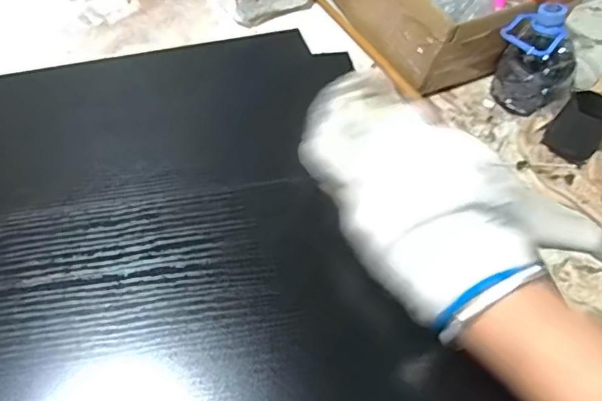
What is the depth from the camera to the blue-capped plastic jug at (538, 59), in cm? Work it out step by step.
Edges: (540, 4), (540, 109)
Actual size across the view ≈ 13.5 cm
Size in the image = 109 − 4 = 105 px
Focal length ≈ 530 px
Depth = focal length × actual size ÷ size in the image = 530 × 13.5 ÷ 105 = 68.1 cm
